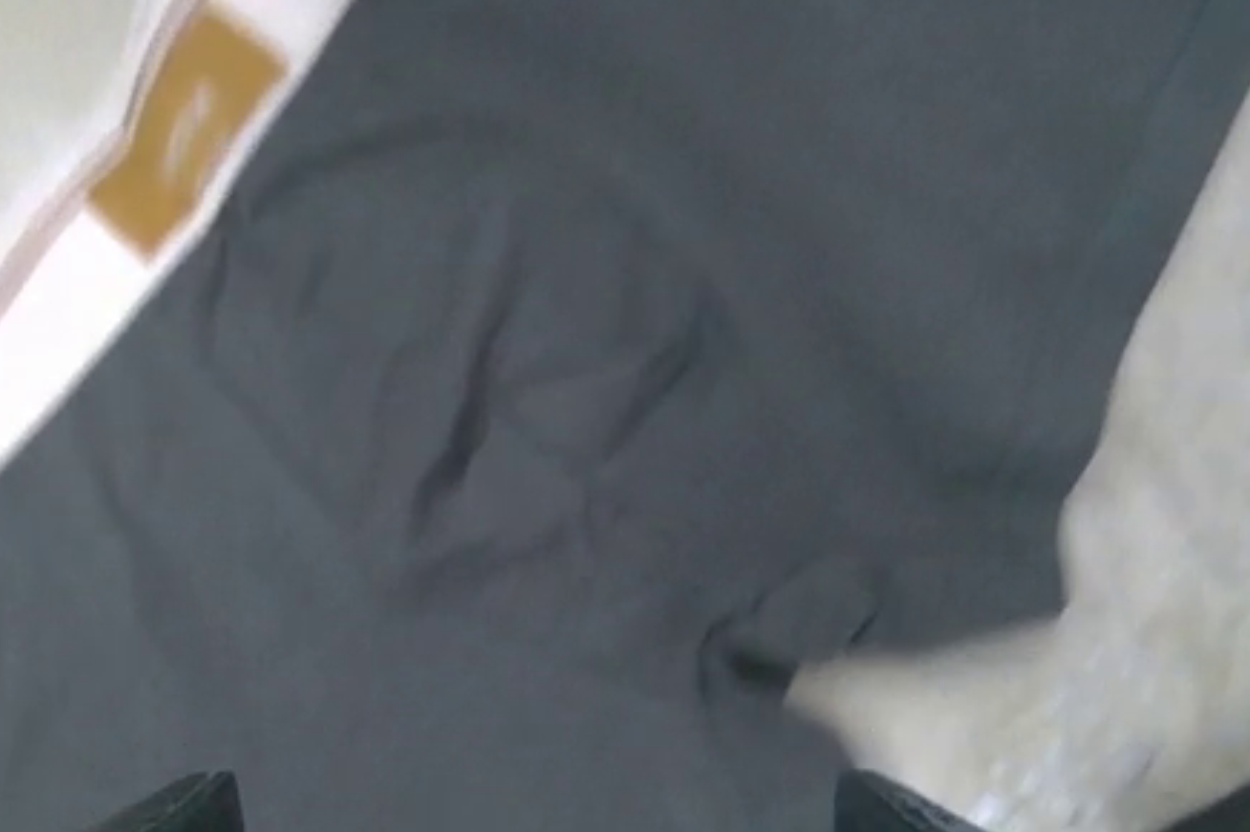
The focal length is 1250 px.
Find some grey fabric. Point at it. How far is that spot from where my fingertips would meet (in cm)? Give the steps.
Where the fingertips would meet: at (533, 793), depth ~ 14.6 cm
Grey fabric: at (586, 420), depth ~ 27.6 cm
Forward = object depth - fingertip depth = 27.6 - 14.6 = 13.0 cm
Right of the fingertips ~ 1.0 cm
Down from the fingertips ~ -5.0 cm
Distance = sqrt(forward**2 + right**2 + down**2) = sqrt(13.0**2 + 1.0**2 + (-5.0)**2) = 14.0 cm
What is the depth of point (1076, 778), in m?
0.26
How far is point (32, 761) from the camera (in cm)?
29.7
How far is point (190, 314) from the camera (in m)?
0.29
